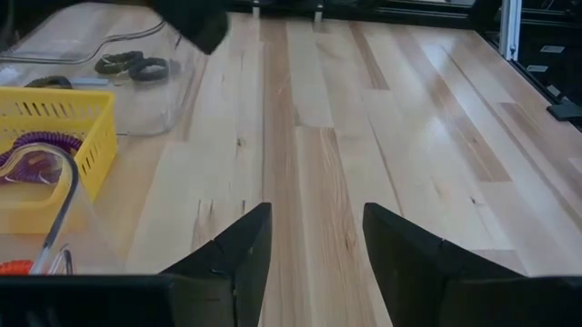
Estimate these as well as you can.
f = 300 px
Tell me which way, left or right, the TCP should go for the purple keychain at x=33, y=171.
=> left
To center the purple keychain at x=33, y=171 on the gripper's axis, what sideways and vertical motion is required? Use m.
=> 0.224 to the left, 0.030 down
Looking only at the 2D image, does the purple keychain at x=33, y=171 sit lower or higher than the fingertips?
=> higher
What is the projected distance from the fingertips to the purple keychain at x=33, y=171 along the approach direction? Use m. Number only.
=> 0.126
